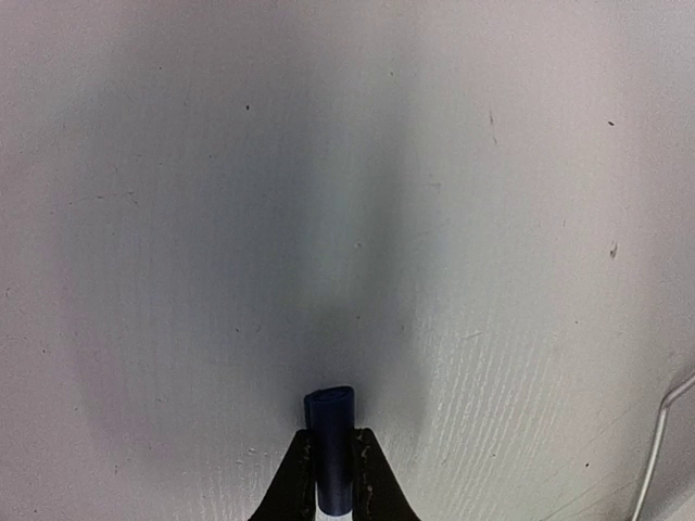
depth from camera for the point at <37, 84>
Measure in cm. Format: JSON

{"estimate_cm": 7.8}

Quick one: depth of the dark blue marker cap located at <331, 413>, in cm? Format: JSON

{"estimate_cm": 8.9}

How far from the point at <160, 453> is the dark blue marker cap located at <331, 413>, in cm? Format: JSON

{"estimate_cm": 5.9}

Estimate the camera's range to the point at <160, 453>. Measure in cm. Format: JSON

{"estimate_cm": 9.6}

From this vantage point, how far off is the point at <330, 265>, in cm? Format: JSON

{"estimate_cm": 9.3}

